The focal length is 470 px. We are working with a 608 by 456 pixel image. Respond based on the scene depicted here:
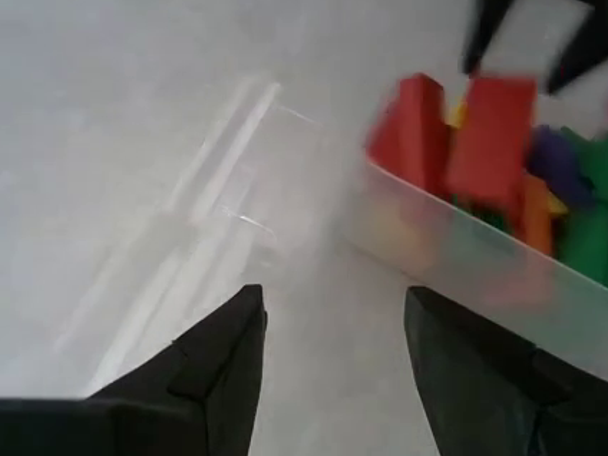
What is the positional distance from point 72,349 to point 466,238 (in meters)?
0.186

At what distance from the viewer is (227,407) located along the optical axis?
0.070 m

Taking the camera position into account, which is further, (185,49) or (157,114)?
(185,49)

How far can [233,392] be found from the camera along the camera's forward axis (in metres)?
0.074

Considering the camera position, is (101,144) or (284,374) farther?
(101,144)

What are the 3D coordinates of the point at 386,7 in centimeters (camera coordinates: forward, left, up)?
(41.2, -7.2, 19.4)

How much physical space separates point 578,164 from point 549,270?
0.252 ft

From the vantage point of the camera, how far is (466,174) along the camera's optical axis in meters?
0.216

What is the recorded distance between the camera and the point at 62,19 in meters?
0.306

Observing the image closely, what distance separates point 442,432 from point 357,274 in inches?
6.90

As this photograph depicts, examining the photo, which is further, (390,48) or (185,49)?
(390,48)

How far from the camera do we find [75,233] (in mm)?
229

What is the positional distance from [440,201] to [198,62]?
20.0 centimetres

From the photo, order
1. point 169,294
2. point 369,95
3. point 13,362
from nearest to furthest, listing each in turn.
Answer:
point 13,362
point 169,294
point 369,95

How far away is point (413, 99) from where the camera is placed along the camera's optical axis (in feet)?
0.777

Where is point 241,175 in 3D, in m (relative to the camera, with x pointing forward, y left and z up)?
(0.275, 0.037, 0.031)

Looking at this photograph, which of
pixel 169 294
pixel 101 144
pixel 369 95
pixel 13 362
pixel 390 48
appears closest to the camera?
pixel 13 362

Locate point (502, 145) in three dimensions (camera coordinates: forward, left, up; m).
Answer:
(0.217, -0.090, 0.038)

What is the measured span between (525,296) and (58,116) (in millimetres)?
272

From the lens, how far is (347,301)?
9.78 inches

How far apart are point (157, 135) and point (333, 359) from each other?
165 millimetres

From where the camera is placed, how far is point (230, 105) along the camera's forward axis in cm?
30.3

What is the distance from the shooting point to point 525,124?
21.8cm
